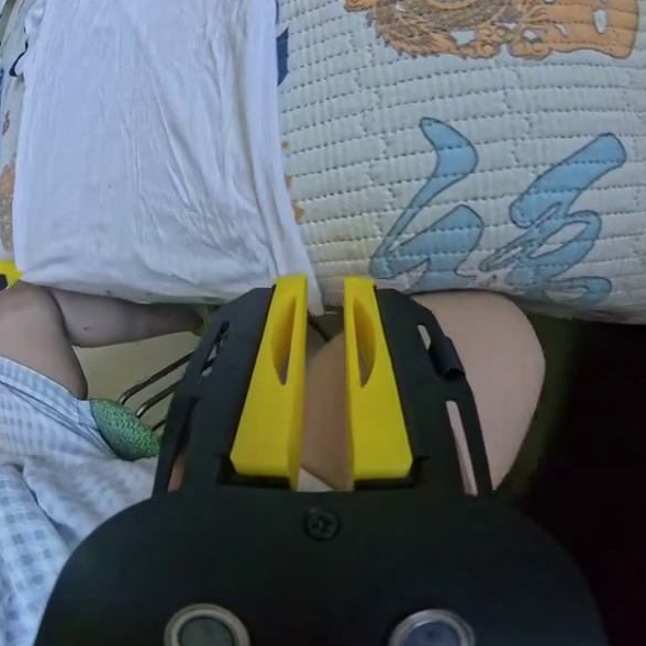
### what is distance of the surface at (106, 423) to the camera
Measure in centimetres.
31.9cm.

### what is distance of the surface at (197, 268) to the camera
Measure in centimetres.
21.3cm.

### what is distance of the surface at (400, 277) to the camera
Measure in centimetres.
15.9cm.

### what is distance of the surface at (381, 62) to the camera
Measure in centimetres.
11.4cm.

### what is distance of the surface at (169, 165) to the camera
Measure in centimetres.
17.6cm.

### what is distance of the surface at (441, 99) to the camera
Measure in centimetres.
11.0cm.

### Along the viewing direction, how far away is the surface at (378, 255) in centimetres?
15.3cm.

